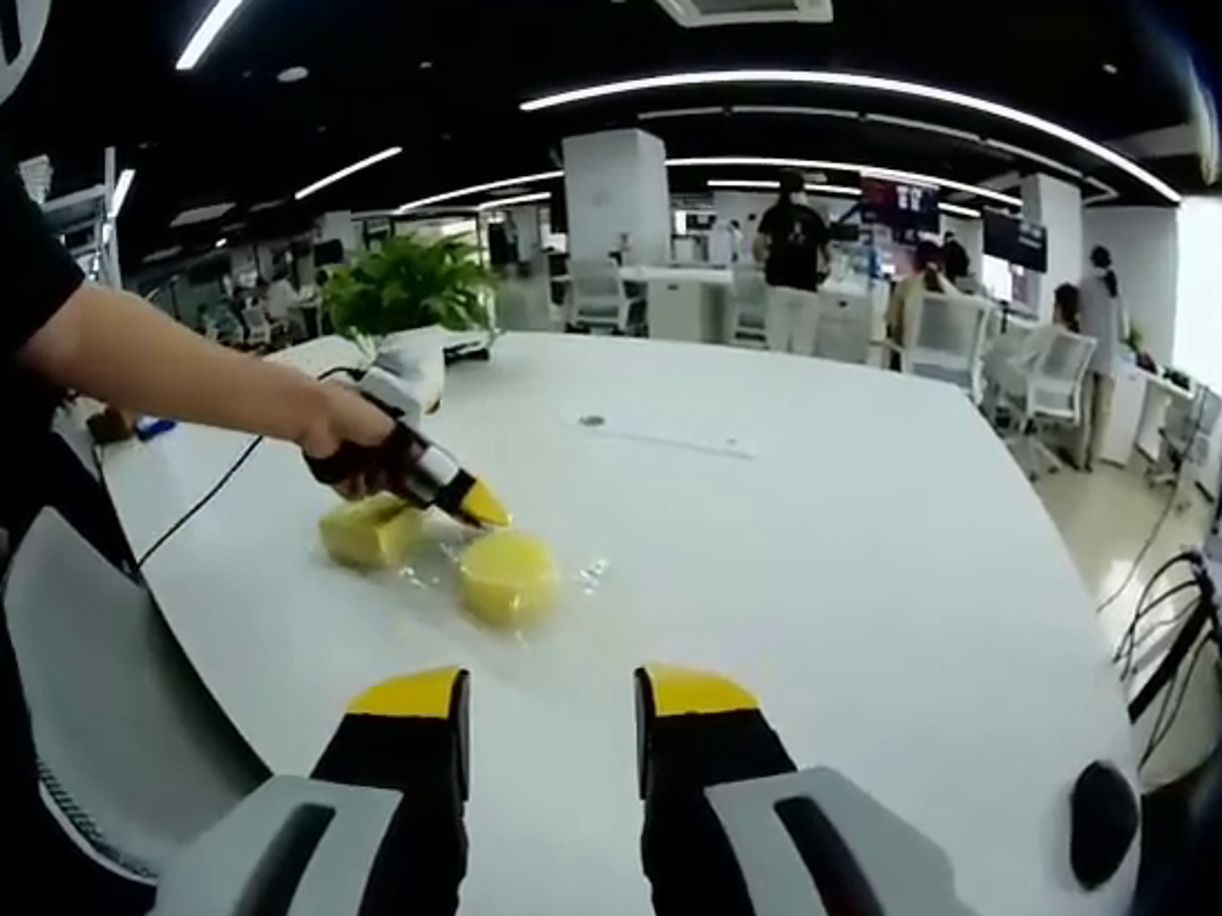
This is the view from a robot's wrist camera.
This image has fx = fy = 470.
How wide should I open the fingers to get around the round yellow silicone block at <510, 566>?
Around 0.075 m.
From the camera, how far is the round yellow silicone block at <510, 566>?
Around 0.353 m.
